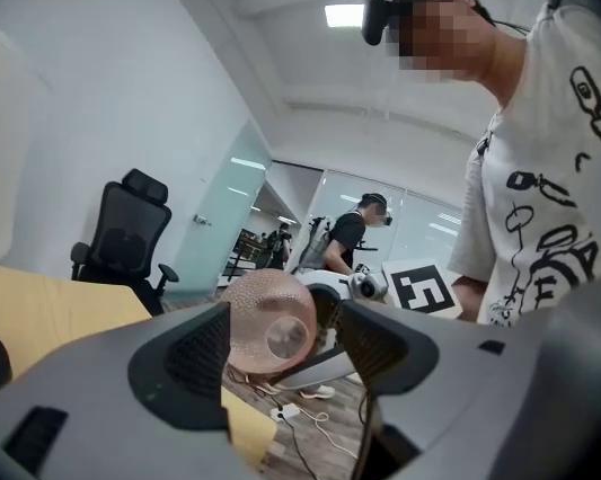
the depth at pixel (385,252)? 1.93 m
Which is nearer in depth, pixel (359,358) or pixel (196,234)? pixel (359,358)
Which is closer to where the photo was taken from, pixel (157,215) or pixel (341,202)? pixel (157,215)
Give the depth of pixel (355,291) relative to the camera. 0.18 m
So how far away from us is pixel (194,251) in this picture? 1.77 m
Distance from pixel (196,234) to pixel (355,291)? 1.97 m
What's the straight distance from pixel (385,252) over to pixel (341,202)? 0.82 m
Pixel (194,251) to pixel (157,215), how far? 0.85 m
